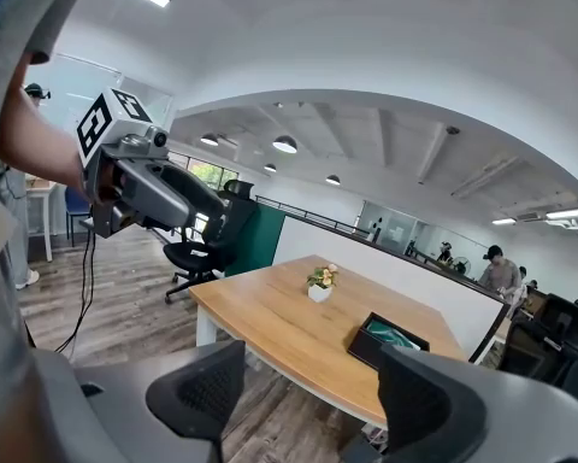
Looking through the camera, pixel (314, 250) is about 56.6 in away.
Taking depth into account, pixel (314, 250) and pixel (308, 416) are 45.9 in apart.
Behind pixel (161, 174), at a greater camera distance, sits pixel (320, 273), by 18.5 in.
